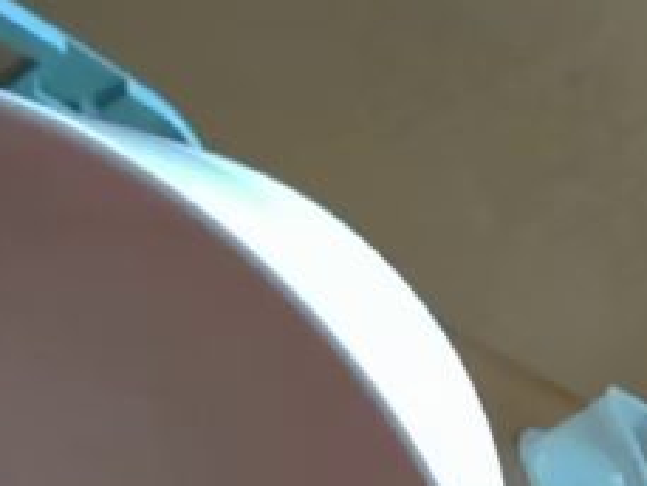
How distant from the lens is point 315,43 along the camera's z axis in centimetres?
52.3

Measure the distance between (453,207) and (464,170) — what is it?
0.154ft

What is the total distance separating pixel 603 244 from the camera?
31.20 inches

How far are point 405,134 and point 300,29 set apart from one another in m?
0.119

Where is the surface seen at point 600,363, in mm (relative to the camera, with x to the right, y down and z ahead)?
(326, 141, 1043)

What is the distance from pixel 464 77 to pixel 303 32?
0.363ft

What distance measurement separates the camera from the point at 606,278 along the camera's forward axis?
851mm

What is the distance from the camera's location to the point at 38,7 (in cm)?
47.4

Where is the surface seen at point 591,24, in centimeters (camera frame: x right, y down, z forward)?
(16.4, -13.5, 55.1)

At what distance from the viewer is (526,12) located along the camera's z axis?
1.743 ft

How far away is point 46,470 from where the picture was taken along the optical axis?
13.9cm

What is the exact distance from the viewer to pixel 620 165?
69.1 cm

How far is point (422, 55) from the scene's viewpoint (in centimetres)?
54.5

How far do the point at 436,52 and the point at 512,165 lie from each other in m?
0.144

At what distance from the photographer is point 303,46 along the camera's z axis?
523 mm

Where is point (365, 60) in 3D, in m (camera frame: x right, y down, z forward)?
(0.027, -0.104, 0.542)

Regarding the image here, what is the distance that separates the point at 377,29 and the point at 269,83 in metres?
0.069
